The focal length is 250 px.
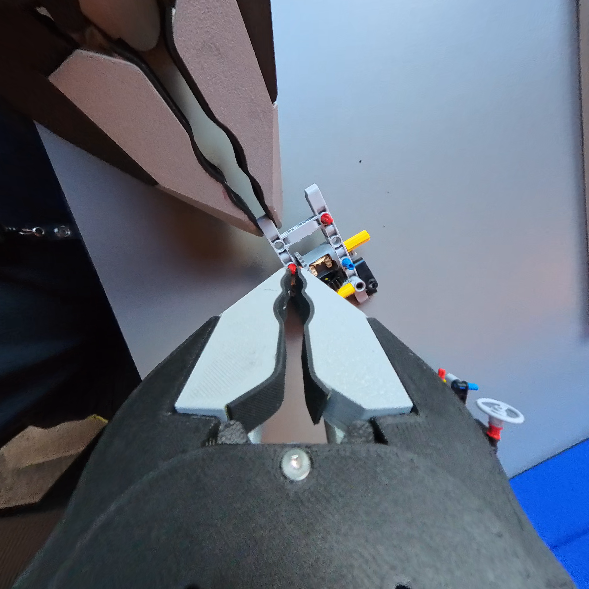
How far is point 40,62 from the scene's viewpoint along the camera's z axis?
74mm

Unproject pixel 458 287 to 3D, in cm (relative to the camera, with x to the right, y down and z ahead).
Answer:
(12.3, -0.5, 18.5)

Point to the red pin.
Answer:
(292, 267)

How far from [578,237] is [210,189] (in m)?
0.256

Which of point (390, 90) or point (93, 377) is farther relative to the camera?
point (93, 377)

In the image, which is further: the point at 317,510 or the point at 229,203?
the point at 229,203

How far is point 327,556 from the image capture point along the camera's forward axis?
0.039m

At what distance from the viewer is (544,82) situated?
160 mm

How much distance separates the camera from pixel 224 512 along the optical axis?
0.043 m

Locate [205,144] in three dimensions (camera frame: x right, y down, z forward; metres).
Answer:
(-0.057, -0.097, 0.159)

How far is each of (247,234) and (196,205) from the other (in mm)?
51

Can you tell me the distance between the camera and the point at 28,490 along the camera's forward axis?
1.011m

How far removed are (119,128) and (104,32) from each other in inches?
1.30

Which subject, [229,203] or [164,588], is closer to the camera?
[164,588]

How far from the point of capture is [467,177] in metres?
0.170

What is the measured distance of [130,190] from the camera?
0.162 metres

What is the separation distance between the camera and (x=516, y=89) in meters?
0.160

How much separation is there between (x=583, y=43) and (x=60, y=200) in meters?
0.389
